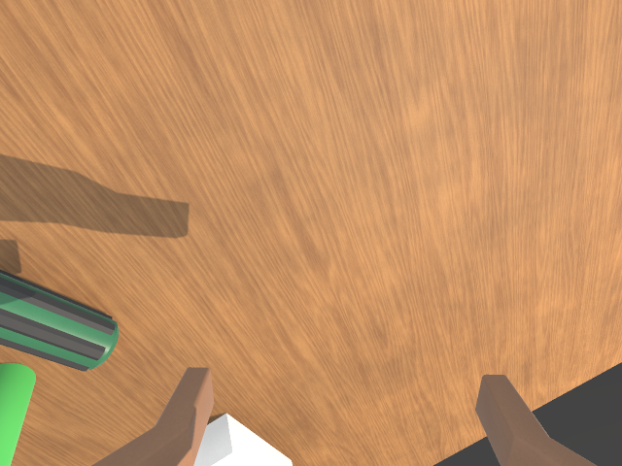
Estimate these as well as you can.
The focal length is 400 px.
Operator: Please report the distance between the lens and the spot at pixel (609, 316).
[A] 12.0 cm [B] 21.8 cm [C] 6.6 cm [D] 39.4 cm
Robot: D
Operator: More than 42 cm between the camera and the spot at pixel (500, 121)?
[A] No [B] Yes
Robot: A
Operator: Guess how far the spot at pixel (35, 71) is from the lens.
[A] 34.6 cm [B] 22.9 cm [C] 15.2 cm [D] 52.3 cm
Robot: C
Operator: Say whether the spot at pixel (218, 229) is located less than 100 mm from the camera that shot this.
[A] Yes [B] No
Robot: B
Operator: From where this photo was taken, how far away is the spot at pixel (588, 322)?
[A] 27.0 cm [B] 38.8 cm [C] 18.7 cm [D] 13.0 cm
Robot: B
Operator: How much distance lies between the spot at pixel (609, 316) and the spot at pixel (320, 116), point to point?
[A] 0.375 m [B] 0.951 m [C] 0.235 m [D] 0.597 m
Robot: A
